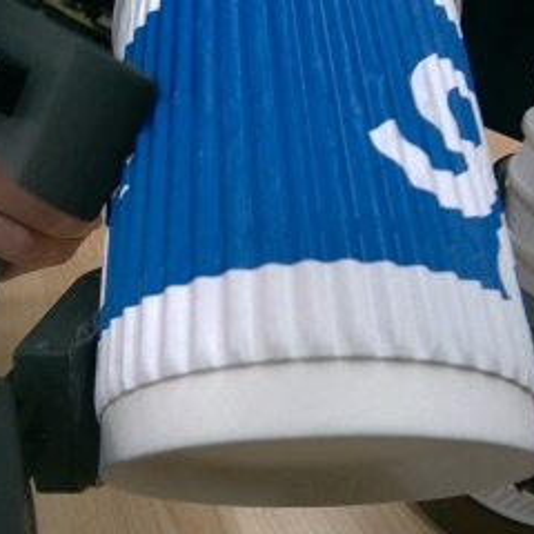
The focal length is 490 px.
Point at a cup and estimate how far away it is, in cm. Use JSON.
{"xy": [299, 223], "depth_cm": 5.7}
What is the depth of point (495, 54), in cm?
132.5
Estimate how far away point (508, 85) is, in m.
1.324
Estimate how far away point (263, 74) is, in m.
0.062
